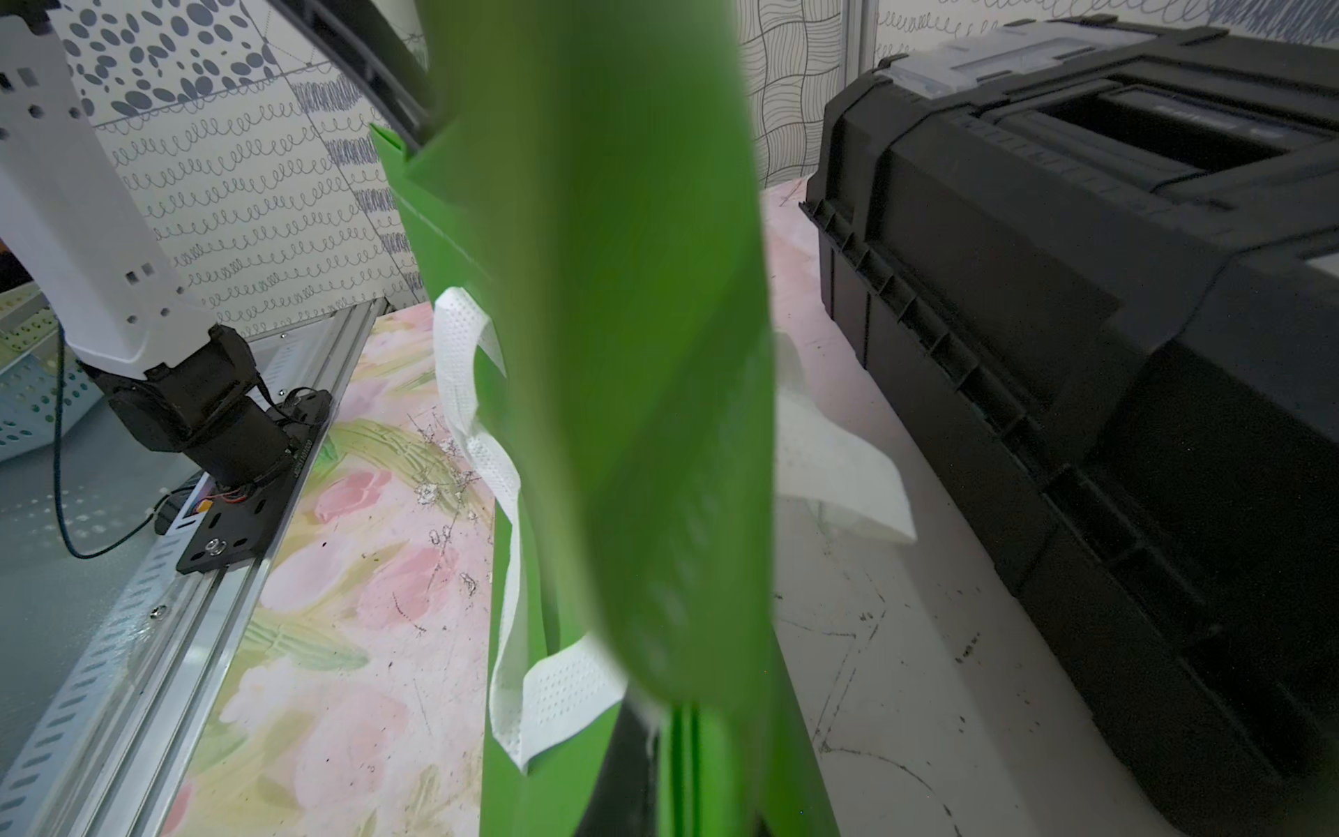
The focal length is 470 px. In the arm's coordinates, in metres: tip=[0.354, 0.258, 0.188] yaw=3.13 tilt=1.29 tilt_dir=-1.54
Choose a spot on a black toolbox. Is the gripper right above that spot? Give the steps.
Black toolbox: pixel (1071, 201)
Where the gripper would land: (720, 828)
Gap right in the image ≈ 0.157 m
Gap up in the image ≈ 0.147 m
Image right, in the arm's axes = (cos(yaw), sin(yaw)) = (cos(3.13), sin(3.13)) = (-1.000, 0.012)
Image up, in the arm's axes = (-sin(yaw), cos(yaw)) = (-0.012, -1.000)
Move = gap right × image right + gap up × image up = 0.157 × (-1.000, 0.012) + 0.147 × (-0.012, -1.000) = (-0.159, -0.145) m
New position = tip + move = (0.354, 0.258) + (-0.159, -0.145) = (0.195, 0.113) m
Length of the move = √((-0.159)² + (-0.145)²) = 0.215 m
Lined up (within 0.02 m)? 0.215 ≥ 0.02, so no
